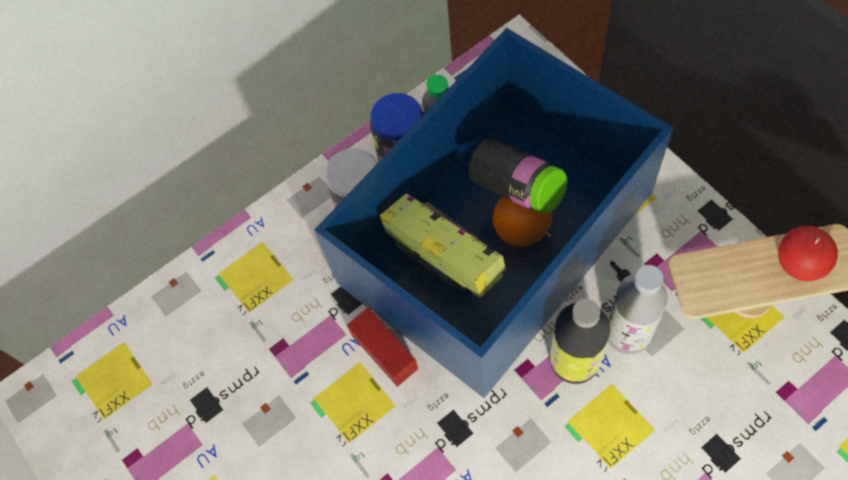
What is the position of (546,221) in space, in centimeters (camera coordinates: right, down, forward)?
(16.2, -2.5, 119.7)

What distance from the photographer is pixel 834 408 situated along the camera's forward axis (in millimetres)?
1125

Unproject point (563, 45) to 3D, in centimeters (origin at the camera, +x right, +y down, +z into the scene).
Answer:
(36.7, -51.2, 237.7)

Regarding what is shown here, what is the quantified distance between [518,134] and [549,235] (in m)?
0.192

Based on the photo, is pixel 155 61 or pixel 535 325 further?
pixel 155 61

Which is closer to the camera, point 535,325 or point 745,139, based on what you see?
point 535,325

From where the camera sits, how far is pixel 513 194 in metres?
1.145

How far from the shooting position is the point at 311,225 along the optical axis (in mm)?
1291

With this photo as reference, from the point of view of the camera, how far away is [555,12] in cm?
242.5

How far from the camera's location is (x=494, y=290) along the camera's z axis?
1224mm

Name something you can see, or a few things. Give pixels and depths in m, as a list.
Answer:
- jar (517, 175): 1.135 m
- block (382, 347): 1.159 m

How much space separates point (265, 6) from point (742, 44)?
2.407ft

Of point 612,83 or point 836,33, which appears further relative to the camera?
point 612,83

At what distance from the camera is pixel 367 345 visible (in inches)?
45.72

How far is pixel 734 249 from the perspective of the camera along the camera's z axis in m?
1.126

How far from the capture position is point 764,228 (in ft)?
5.506

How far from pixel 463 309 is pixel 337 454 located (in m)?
0.251

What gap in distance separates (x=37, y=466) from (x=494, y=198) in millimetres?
706
